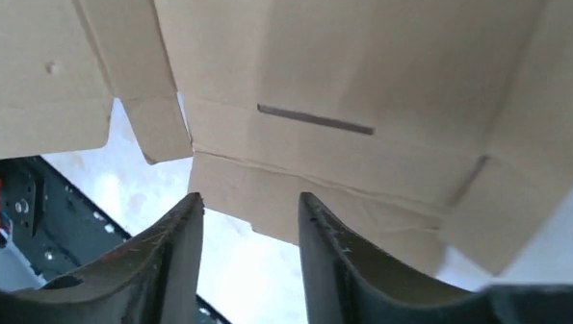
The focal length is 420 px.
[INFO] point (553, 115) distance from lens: 5.2 inches
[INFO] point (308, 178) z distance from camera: 7.6 inches
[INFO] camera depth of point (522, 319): 1.3 inches
